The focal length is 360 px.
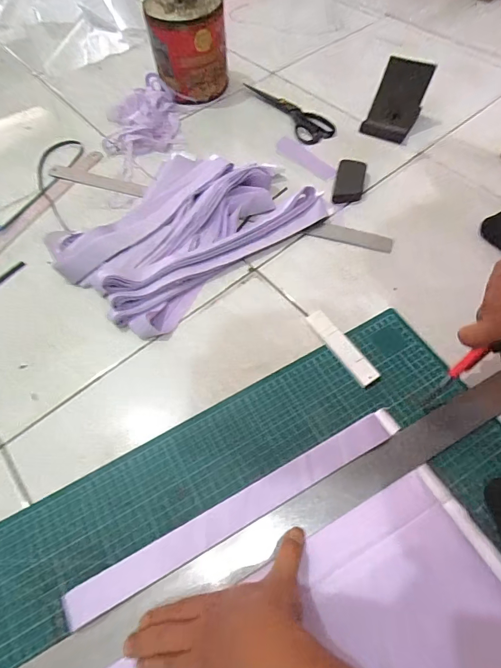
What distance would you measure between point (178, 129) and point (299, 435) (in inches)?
24.51

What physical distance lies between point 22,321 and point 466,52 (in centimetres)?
111.4

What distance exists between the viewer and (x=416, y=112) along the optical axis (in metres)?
0.69

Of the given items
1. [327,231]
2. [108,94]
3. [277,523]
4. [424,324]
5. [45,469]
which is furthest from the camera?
[108,94]

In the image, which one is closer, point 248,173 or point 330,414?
point 330,414

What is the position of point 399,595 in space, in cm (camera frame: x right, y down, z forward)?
(13.8, 24.2, 33.6)

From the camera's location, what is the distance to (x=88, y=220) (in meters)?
0.60

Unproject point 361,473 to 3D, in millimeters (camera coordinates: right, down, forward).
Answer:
(120, 151, 394)

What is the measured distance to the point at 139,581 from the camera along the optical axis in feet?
1.14

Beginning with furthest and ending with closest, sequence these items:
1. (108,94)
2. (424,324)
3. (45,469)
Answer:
(108,94), (424,324), (45,469)

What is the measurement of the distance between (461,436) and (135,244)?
19.93 inches

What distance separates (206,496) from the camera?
1.286 ft

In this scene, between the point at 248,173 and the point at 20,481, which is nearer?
the point at 20,481

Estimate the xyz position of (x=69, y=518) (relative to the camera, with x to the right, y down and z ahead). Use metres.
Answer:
(-0.192, 0.195, 0.384)

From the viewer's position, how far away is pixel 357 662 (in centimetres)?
30.5

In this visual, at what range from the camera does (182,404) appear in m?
0.45

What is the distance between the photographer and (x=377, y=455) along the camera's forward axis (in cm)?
40.1

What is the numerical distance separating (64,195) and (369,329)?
0.55 metres

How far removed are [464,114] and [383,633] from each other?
3.415ft

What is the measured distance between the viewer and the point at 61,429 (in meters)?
0.44

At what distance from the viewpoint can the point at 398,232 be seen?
0.57m

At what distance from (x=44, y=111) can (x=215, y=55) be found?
0.36m

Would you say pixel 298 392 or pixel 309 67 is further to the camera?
pixel 309 67
